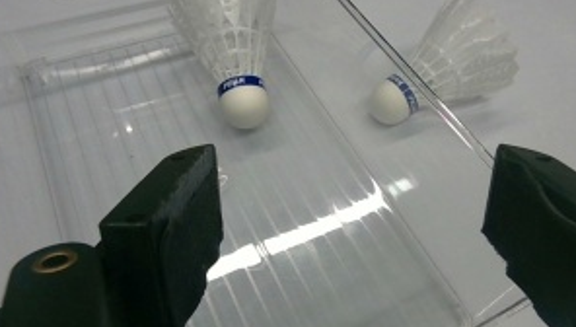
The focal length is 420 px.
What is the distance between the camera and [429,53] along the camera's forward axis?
0.782ft

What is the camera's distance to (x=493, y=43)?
0.225 m

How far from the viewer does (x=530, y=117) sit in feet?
0.854

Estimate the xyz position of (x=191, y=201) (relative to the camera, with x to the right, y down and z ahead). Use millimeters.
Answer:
(-19, 8, 88)

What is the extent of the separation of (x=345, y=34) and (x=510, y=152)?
0.229 metres

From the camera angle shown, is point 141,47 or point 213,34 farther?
point 141,47

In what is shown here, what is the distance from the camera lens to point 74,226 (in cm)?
20.6

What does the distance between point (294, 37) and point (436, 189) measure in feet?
0.480

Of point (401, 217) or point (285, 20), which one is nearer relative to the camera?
point (401, 217)

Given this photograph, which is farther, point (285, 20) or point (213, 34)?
point (285, 20)

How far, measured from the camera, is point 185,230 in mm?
84

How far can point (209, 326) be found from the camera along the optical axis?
7.05 inches

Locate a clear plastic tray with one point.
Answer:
(32, 121)

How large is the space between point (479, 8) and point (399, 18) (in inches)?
3.70

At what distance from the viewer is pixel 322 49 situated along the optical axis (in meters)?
0.292

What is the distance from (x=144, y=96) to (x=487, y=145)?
0.678 ft

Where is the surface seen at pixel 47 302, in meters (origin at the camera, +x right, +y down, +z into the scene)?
(-0.035, 0.021, 0.064)

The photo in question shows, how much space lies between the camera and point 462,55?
231mm
